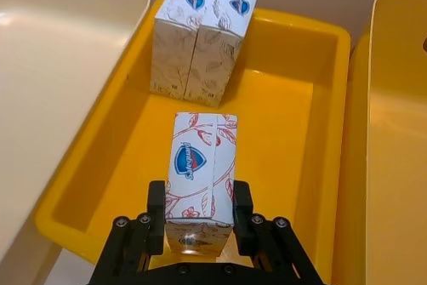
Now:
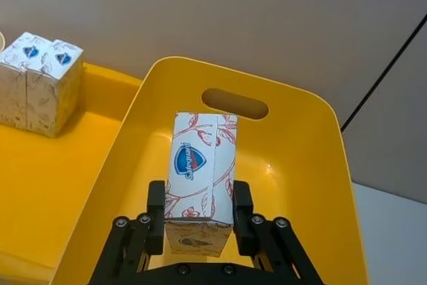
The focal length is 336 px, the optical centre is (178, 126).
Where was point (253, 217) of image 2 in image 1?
on the gripper
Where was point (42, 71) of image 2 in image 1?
[220, 27]
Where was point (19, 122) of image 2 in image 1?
[176, 91]
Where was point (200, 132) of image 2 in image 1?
moved
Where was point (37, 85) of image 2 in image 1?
[210, 46]
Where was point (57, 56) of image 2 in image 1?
[232, 3]
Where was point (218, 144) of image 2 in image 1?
moved
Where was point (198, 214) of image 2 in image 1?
moved
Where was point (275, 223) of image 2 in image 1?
on the gripper
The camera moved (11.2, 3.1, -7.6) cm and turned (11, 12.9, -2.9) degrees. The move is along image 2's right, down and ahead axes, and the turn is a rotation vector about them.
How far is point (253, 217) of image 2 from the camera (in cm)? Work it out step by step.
In image 1: it moves with the camera, so can't triangulate
Depth ~ 15.0 cm
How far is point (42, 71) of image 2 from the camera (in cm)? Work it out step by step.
In image 1: (220, 27)
Lens distortion: small
Without the rotation = (220, 27) rotated by (-11, -12.9, 2.9) degrees = (147, 95)
Parallax in x = 147 - 42 = 105 px
Pixels from centre = 147 - 178 = -31 px
Depth = (focal length * move right - pixels from centre * move ahead) / parallax = (336 * 11.2 - (-31) * (-7.6)) / 105 = (3763.2 - 235.6) / 105 = 3527.6 / 105 = 33.6 cm
